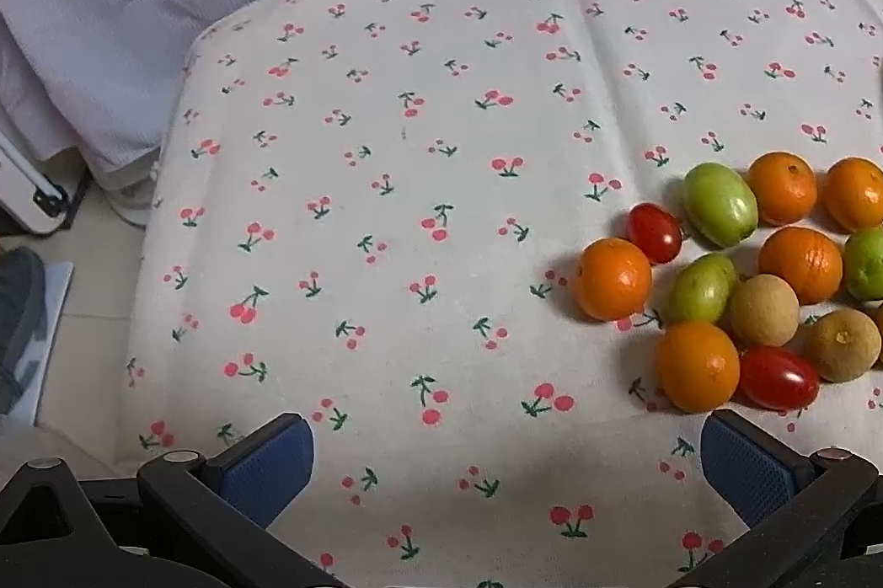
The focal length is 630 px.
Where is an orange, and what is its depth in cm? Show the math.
Location: (697, 356)
Opposite edges: (697, 321), (697, 412)
Apparent span = 412 - 321 = 91 px
Real span: about 3.0 cm
Depth = focal length * real span / apparent span = 630 * 3.0 / 91 = 20.8 cm
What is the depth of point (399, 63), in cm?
31.9
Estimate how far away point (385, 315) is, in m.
0.239
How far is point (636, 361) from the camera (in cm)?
22.1
